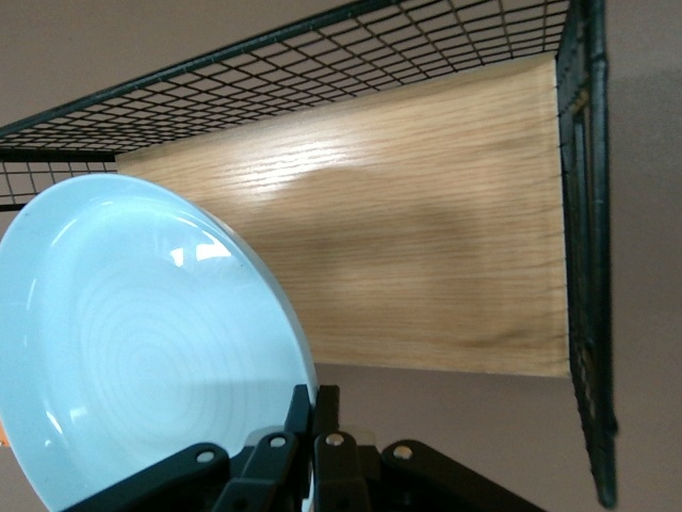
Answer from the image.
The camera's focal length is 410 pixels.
- In terms of distance to the camera, which is greater: the point at [568, 152] or the point at [61, 334]?
- The point at [61, 334] is further away.
- how far away is the point at [61, 334] from the point at [338, 43]
Report lengths in m.
- That's roughly 0.192 m.
- From where this photo was taken, how far away is the point at [655, 445]? Report lengths in m.
- I'd estimate 0.337 m.
- Tell me the distance from the viewpoint to the point at [102, 428]. Report lengths in m.
- About 0.210 m from the camera.
- ok so the point at [122, 66] and the point at [338, 43], which one is further away from the camera in this shot
- The point at [122, 66] is further away.
- How far away from the viewer does the point at [549, 128] sit? Report lengths in m.
- I'd say 0.186 m.
- Determine the distance from the point at [102, 428] to the point at [655, 445]. Report lengths in m.
- Around 0.408 m.
